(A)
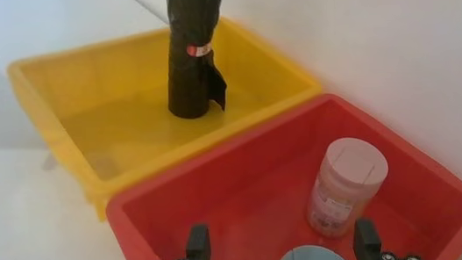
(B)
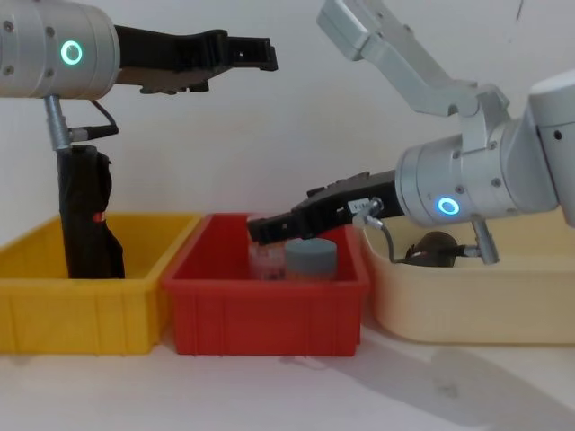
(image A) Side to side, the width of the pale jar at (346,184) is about 1.8 in.
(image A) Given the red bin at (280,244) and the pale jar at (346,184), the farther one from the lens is the red bin.
